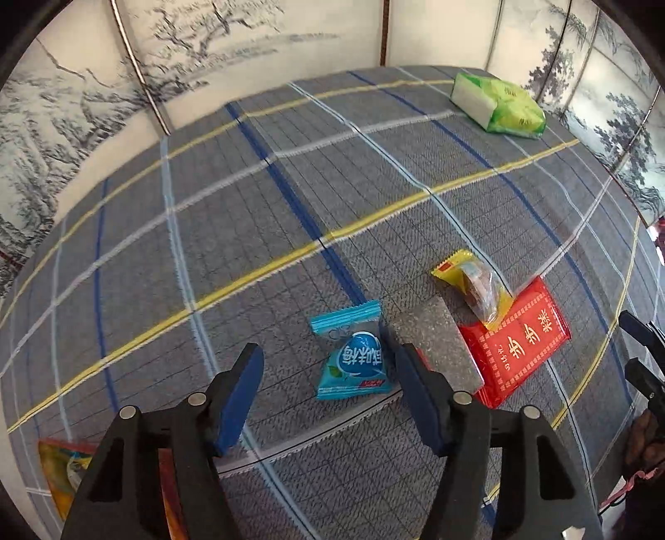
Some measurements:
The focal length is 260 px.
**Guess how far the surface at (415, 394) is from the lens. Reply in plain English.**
Around 8.7 cm.

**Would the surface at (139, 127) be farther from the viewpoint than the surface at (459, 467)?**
Yes.

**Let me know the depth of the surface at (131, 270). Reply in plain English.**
Roughly 18.1 cm.

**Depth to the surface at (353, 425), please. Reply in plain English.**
12.9 cm.

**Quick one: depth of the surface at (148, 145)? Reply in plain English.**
About 35.9 cm from the camera.

